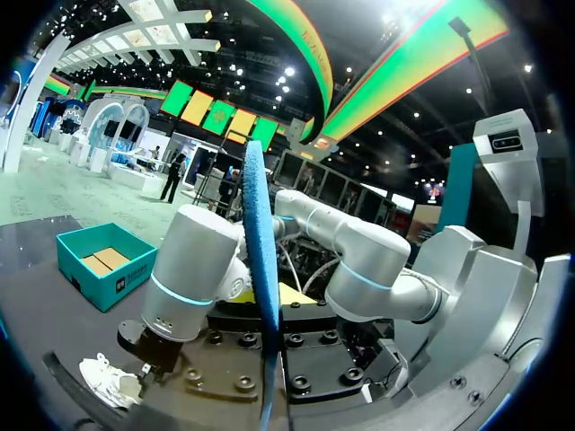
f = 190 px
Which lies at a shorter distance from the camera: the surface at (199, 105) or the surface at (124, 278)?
The surface at (124, 278).
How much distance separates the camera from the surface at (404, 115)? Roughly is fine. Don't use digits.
Four hundred twenty-one centimetres.
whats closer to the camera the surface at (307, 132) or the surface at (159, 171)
The surface at (159, 171).
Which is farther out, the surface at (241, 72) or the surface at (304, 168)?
The surface at (241, 72).
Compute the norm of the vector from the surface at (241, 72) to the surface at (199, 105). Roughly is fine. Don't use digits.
Two hundred three centimetres.
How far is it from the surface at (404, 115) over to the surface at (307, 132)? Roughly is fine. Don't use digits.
Three hundred fifty-eight centimetres.
